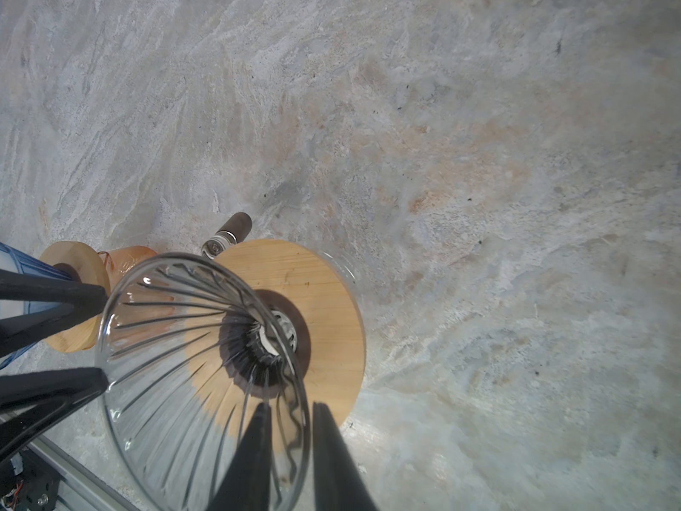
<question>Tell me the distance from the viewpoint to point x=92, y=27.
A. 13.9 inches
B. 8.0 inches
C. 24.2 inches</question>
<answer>A</answer>
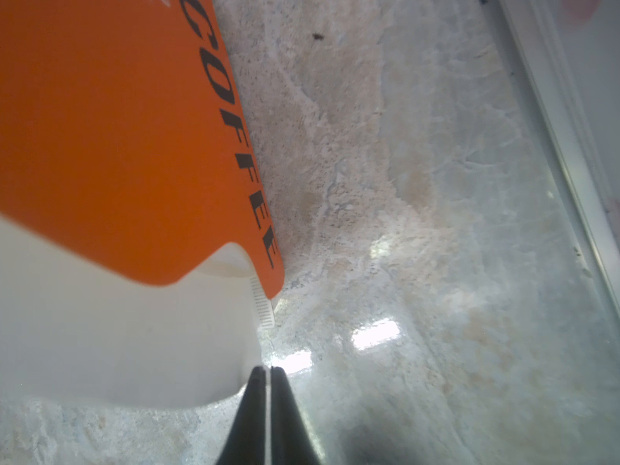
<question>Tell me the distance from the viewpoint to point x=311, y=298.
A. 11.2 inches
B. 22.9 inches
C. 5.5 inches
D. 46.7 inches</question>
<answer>C</answer>
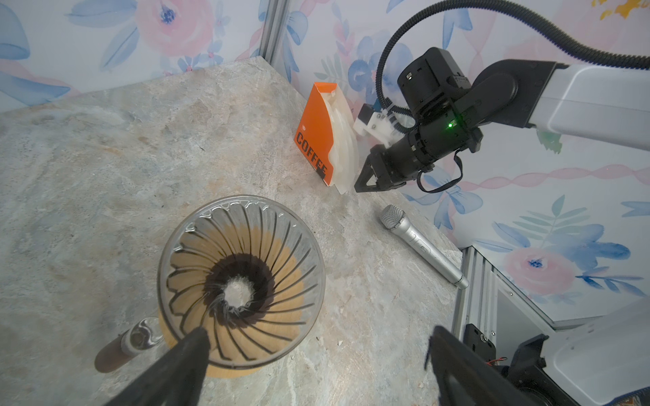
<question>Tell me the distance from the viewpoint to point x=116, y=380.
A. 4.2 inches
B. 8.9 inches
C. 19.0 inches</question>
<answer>B</answer>
